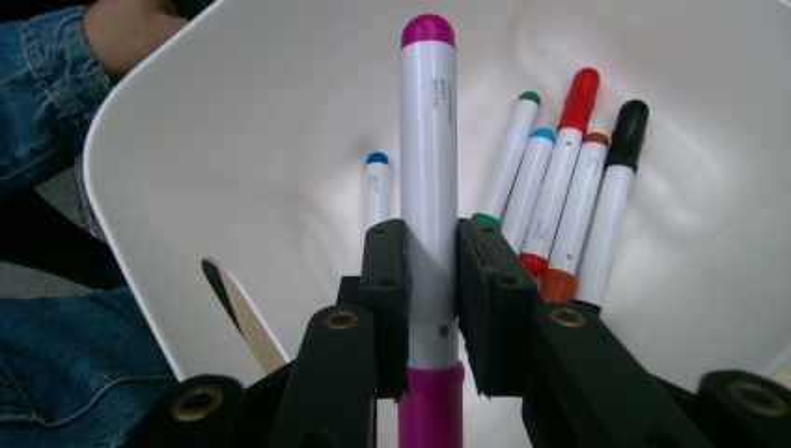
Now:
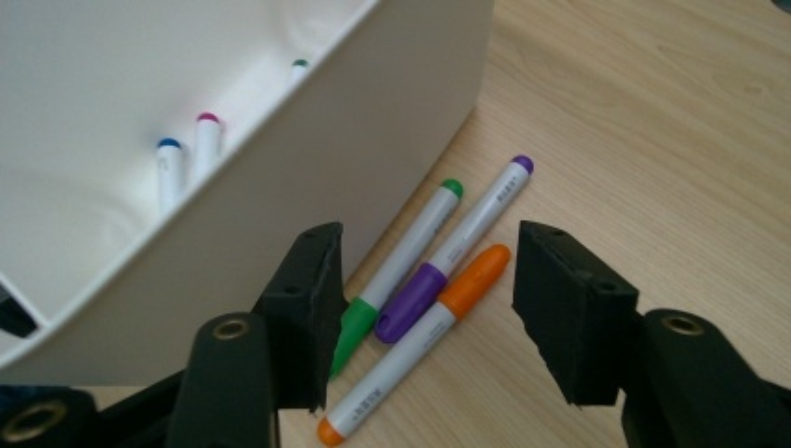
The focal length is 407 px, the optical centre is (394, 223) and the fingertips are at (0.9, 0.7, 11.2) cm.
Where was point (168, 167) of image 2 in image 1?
[378, 187]
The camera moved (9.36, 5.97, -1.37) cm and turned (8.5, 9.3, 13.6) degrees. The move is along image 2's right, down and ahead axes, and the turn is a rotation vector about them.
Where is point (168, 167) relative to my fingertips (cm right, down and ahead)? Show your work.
Same point in image 1: (378, 187)
Lens distortion: small
Without the rotation = (378, 187) rotated by (-8.5, -9.3, -13.6) degrees = (310, 260)
Shift in x = 310 - 168 = 142 px
Pixels from centre = 310 - 394 = -84 px
Depth = (focal length * move right - pixels from centre * move ahead) / shift = (407 * 9.36 - (-84) * (-1.37)) / 142 = (3809.52 - 115.08) / 142 = 3694.44 / 142 = 26.0 cm
Right of the camera: about -14.5 cm
Down from the camera: about -3.7 cm
From the fingertips = (right, down, depth) - fingertips = (-14.5, -3.7, 26.0) - (0.9, 0.7, 11.2) = (-15.4, -4.4, 14.8) cm
Between the fingers? no
